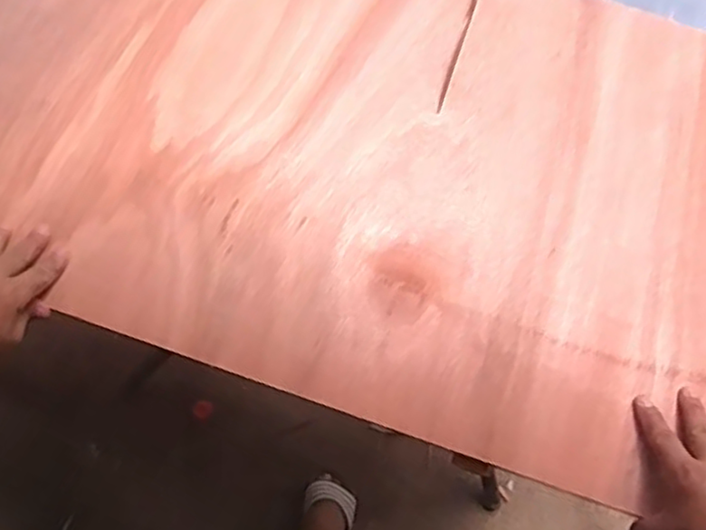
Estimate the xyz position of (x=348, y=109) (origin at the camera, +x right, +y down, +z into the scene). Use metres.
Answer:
(-0.006, -0.168, 0.736)

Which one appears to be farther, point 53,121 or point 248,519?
point 248,519

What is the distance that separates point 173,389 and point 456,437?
0.986 metres

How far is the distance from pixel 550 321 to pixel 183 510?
1030 millimetres

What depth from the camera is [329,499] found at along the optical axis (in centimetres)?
135.8

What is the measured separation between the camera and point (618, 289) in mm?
683

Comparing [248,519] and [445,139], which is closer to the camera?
[445,139]

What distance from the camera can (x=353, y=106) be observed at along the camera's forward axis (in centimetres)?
73.8

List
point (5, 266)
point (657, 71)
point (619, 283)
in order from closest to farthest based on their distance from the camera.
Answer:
1. point (5, 266)
2. point (619, 283)
3. point (657, 71)

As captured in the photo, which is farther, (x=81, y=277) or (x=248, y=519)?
(x=248, y=519)

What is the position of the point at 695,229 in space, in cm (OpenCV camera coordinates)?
(35.9, -3.6, 71.2)

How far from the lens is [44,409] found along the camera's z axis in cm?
142.9

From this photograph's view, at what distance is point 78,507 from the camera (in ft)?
4.540

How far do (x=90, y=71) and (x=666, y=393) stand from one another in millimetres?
679

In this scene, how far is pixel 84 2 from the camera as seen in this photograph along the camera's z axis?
75.8 cm

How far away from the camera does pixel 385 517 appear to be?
1.445 meters

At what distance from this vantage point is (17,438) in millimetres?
1400

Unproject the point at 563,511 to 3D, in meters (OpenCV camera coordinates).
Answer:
(0.465, 0.546, 1.490)

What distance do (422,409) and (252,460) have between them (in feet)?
2.953

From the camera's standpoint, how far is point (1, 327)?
0.589 meters

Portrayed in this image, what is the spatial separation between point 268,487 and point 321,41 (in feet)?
3.256

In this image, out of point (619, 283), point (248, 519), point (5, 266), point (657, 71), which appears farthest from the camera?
point (248, 519)

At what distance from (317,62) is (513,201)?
10.40 inches
